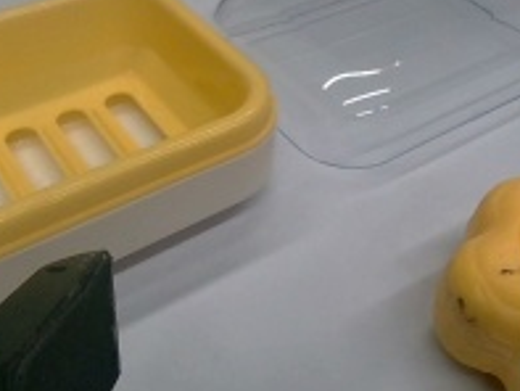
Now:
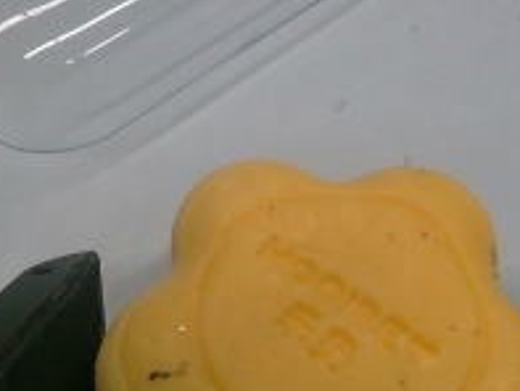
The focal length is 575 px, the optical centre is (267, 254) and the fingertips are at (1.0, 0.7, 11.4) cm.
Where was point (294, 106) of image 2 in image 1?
[509, 164]
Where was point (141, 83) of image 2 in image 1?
[408, 132]
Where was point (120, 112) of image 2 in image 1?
[394, 148]
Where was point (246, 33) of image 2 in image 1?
[471, 111]
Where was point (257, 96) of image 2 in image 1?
[483, 153]
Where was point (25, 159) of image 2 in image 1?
[326, 169]
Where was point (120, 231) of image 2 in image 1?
[400, 221]
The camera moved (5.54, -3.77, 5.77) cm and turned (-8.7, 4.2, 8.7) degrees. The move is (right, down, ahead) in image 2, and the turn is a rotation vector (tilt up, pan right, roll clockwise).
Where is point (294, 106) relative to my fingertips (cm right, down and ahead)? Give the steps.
Match in image 1: (509, 164)
Lens distortion: small
With the camera's turn undone = (509, 164) rotated by (8.7, -4.2, -8.7) degrees = (446, 42)
Disparity in x = 446 − 294 = 152 px
Pixels from centre = 446 − 267 = 179 px
Depth = (focal length × move right − pixels from centre × move ahead) ÷ disparity = (575 × 5.54 − 179 × 5.77) ÷ 152 = (3185.5 − 1032.83) ÷ 152 = 2152.67 ÷ 152 = 14.2 cm
Right of the camera = (x − centre x) × depth ÷ focal length = (294 − 267) × 14.2 ÷ 575 = 0.7 cm
Down from the camera = (y − centre y) × depth ÷ focal length = (106 − 254) × 14.2 ÷ 575 = -3.7 cm
Offset = (right, down, depth) − fingertips = (0.7, -3.7, 14.2) − (1.0, 0.7, 11.4) = (-0.3, -4.4, 2.8) cm
Would the fingertips close on that exact spot? no
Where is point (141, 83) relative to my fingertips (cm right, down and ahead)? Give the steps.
Match in image 1: (408, 132)
Lens distortion: small
With the camera's turn undone = (408, 132) rotated by (8.7, -4.2, -8.7) degrees = (342, 22)
Disparity in x = 342 − 141 = 201 px
Pixels from centre = 342 − 267 = 75 px
Depth = (focal length × move right − pixels from centre × move ahead) ÷ disparity = (575 × 5.54 − 75 × 5.77) ÷ 201 = (3185.5 − 432.75) ÷ 201 = 2752.75 ÷ 201 = 13.7 cm
Right of the camera = (x − centre x) × depth ÷ focal length = (141 − 267) × 13.7 ÷ 575 = -3.0 cm
Down from the camera = (y − centre y) × depth ÷ focal length = (83 − 254) × 13.7 ÷ 575 = -4.1 cm
Offset = (right, down, depth) − fingertips = (-3.0, -4.1, 13.7) − (1.0, 0.7, 11.4) = (-4.0, -4.8, 2.3) cm
Would the fingertips close on that exact spot? no
